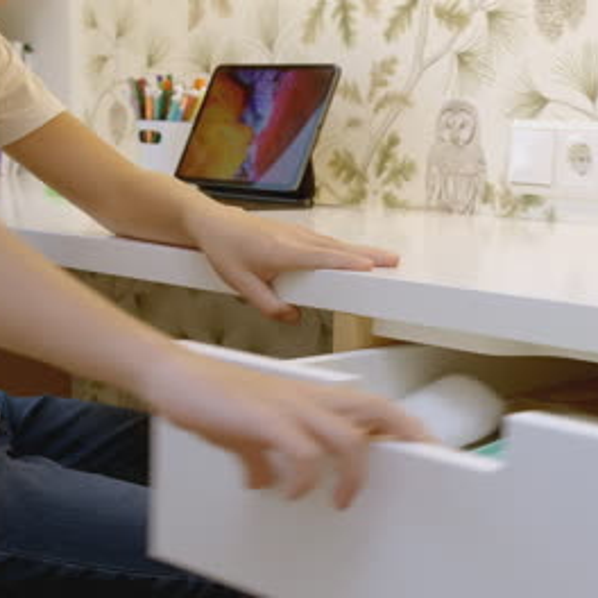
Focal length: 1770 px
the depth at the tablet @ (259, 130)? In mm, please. 2489mm.
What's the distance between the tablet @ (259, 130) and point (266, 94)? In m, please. 0.054m.
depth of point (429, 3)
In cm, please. 243.7cm.
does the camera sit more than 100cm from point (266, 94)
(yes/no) Yes.
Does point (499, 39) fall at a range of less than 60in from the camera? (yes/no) No.
